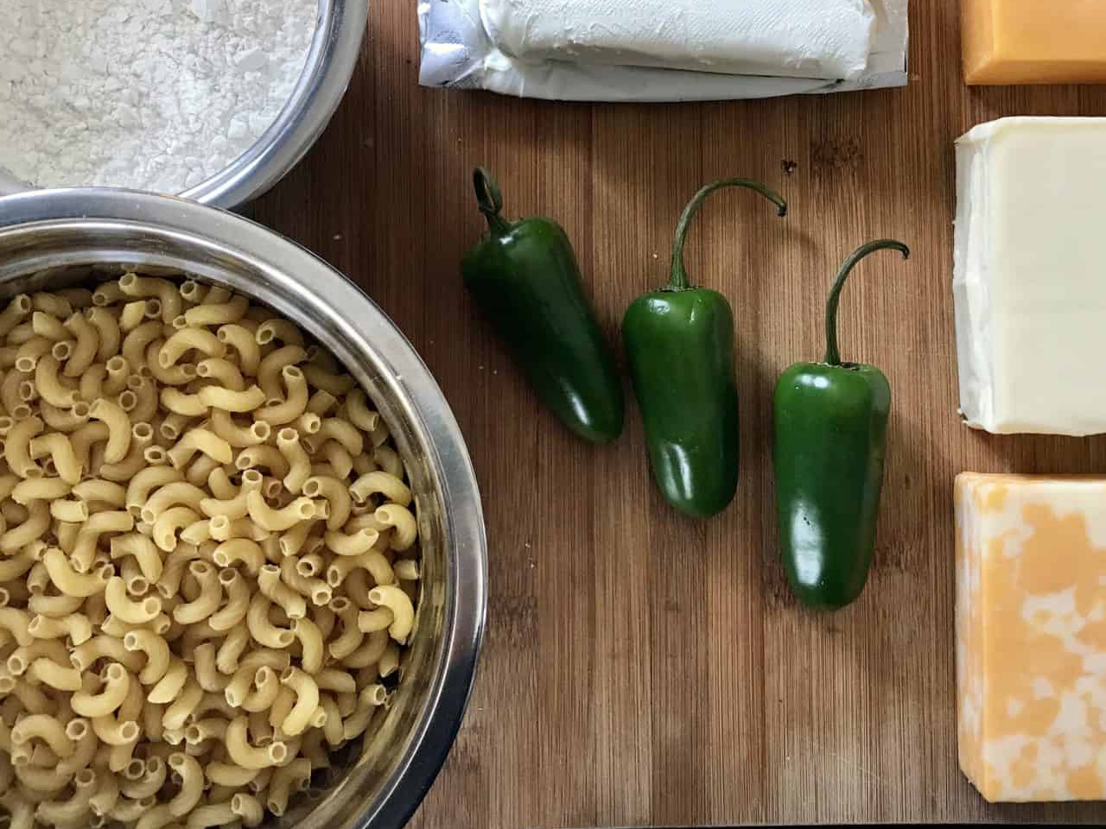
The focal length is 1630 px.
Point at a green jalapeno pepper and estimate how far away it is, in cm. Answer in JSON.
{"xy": [830, 461], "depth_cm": 43.0}
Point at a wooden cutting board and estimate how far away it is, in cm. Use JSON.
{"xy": [577, 527], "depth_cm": 44.6}
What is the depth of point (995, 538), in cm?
43.1
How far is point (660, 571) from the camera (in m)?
0.447
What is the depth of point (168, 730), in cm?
36.9
